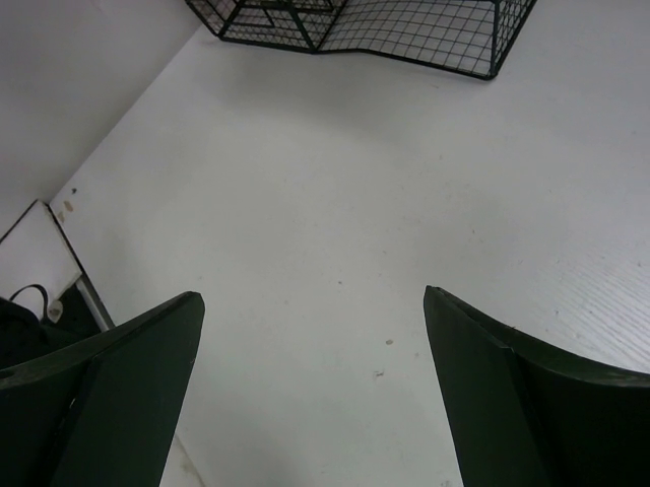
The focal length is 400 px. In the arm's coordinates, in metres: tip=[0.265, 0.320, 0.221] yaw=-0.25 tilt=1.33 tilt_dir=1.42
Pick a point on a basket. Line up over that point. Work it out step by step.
Basket: pixel (457, 36)
Going straight down, the gripper lands at: (419, 367)
Error right in the image ≈ 0.078 m
Error up in the image ≈ 0.317 m
Image right, in the arm's axes = (cos(yaw), sin(yaw)) = (cos(-0.25), sin(-0.25)) = (0.969, -0.247)
Image up, in the arm's axes = (-sin(yaw), cos(yaw)) = (0.247, 0.969)
Move = error right × image right + error up × image up = 0.078 × (0.969, -0.247) + 0.317 × (0.247, 0.969) = (0.154, 0.288) m
Goal = tip + move = (0.265, 0.320) + (0.154, 0.288) = (0.419, 0.608) m
Distance to move = √(0.154² + 0.288²) = 0.327 m
Already lined up (within 0.02 m)? 0.327 ≥ 0.02, so no
